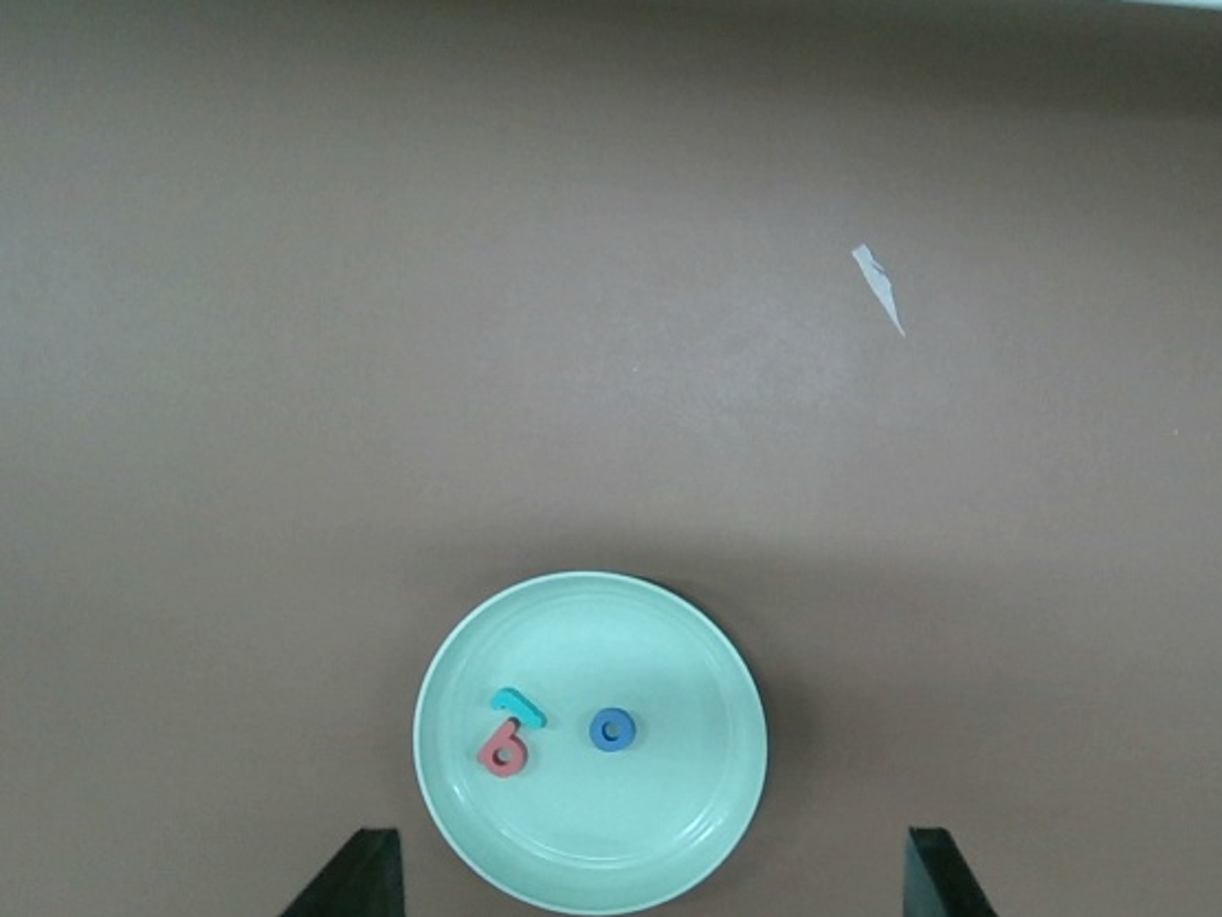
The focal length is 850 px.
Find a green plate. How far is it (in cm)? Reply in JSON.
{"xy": [594, 832], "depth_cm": 49.9}
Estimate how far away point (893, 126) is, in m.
0.47
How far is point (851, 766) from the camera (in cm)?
49.8
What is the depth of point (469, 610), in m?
0.50
